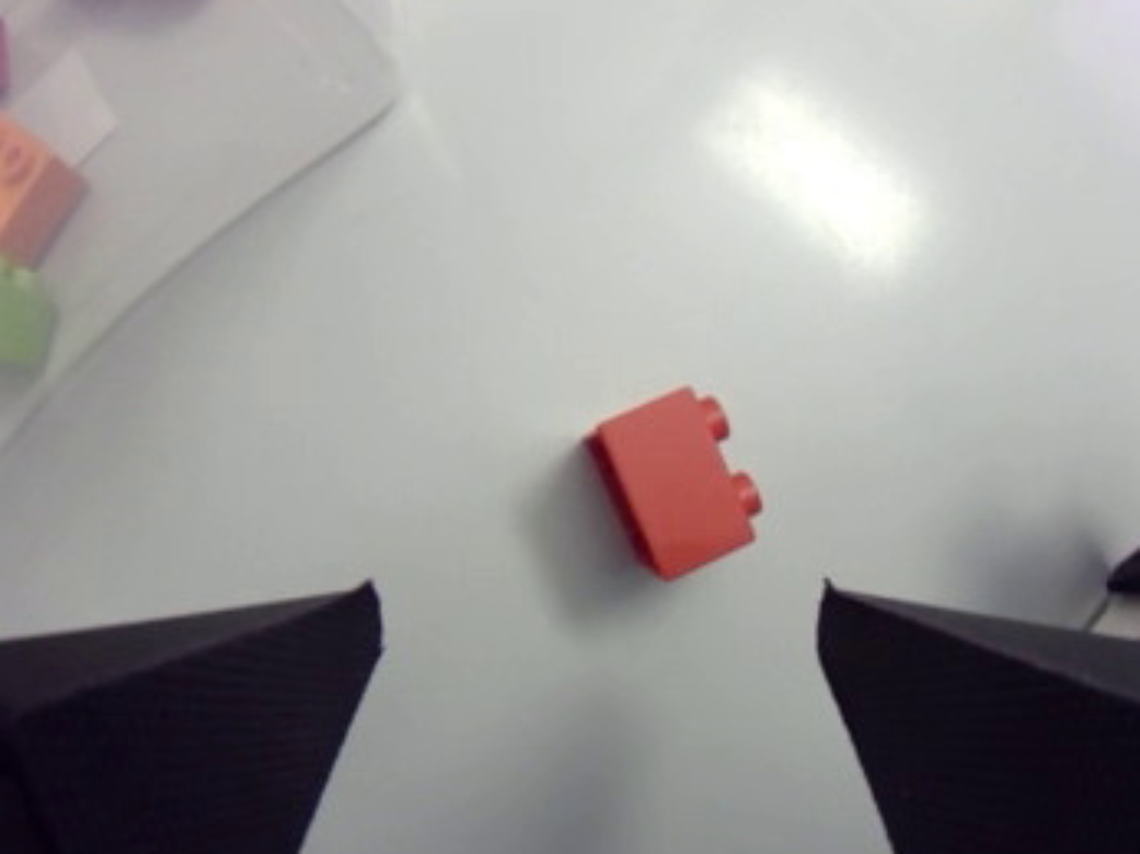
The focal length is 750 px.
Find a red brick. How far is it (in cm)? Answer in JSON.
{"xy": [678, 487], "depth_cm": 13.3}
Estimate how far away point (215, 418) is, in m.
0.157
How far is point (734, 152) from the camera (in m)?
0.174
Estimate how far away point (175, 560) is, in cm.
15.3
